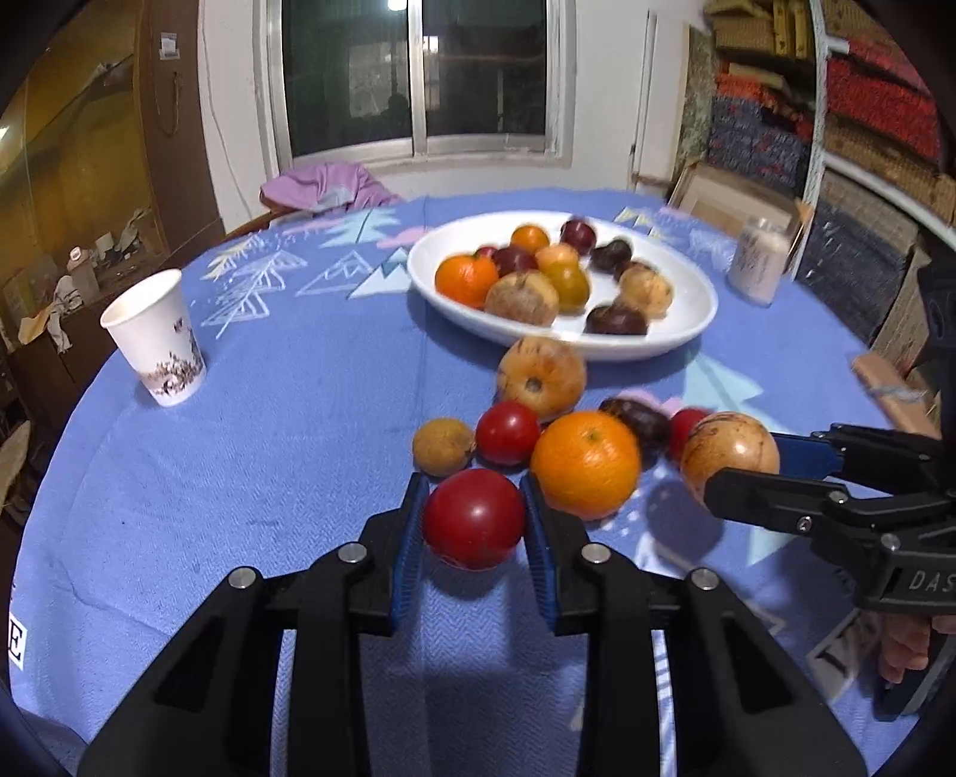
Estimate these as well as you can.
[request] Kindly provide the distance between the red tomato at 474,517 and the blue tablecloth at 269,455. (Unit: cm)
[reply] About 13.9 cm.
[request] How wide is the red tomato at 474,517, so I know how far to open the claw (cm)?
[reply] About 3.0 cm.
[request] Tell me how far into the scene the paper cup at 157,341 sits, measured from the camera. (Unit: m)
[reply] About 0.178 m.
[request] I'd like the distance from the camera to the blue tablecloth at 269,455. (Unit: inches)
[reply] About 7.1 in.
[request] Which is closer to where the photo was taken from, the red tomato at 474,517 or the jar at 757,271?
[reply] The red tomato.
